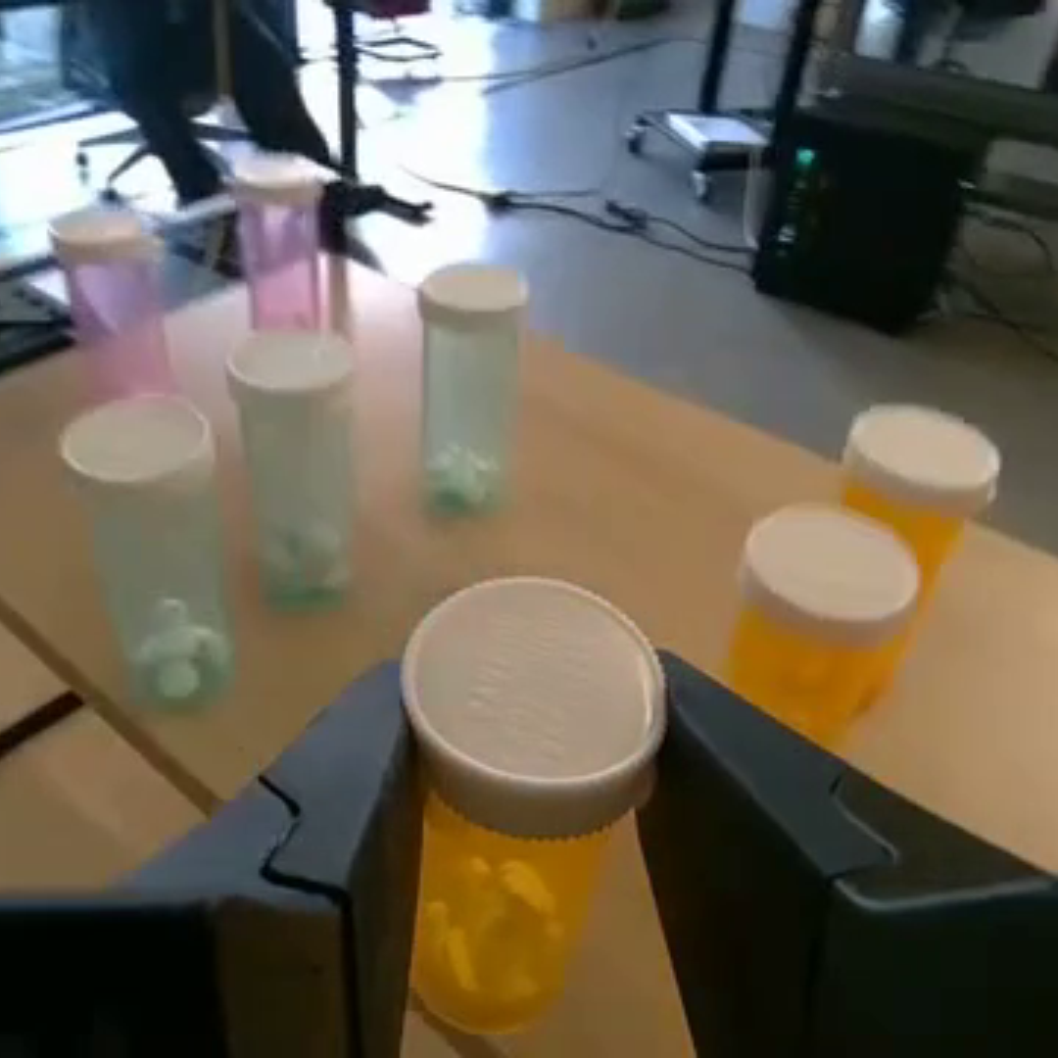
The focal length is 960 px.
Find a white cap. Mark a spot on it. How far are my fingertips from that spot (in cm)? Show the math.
Where the fingertips would meet: at (534, 693), depth ≈ 10.9 cm
White cap: at (530, 662), depth ≈ 9.6 cm
Ahead = object depth - fingertip depth = 9.6 - 10.9 = -1.3 cm
Right of the fingertips ≈ -0.2 cm
Down from the fingertips ≈ -0.5 cm
Distance = sqrt(ahead^2 + right^2 + down^2) = sqrt((-1.3)^2 + (-0.2)^2 + (-0.5)^2) = 1.4 cm
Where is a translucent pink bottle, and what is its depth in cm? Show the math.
Pixel: (107, 248)
Edge pixels: (70, 307), (161, 297)
Size in the image = sqrt((161 - 70)^2 + (307 - 297)^2) = 92 px
True size ≈ 2.6 cm
Distance from the camera = focal length * true size / size in the image = 960 * 2.6 / 92 = 27.1 cm
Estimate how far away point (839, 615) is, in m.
0.145
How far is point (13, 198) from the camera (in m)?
3.080
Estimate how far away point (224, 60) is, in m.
2.657
